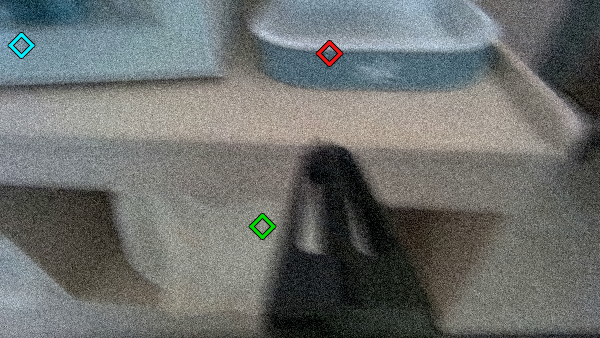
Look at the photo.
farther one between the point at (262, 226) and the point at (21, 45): The point at (262, 226).
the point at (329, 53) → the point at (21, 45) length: 40.3 centimetres.
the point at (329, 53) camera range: 40.4 centimetres.
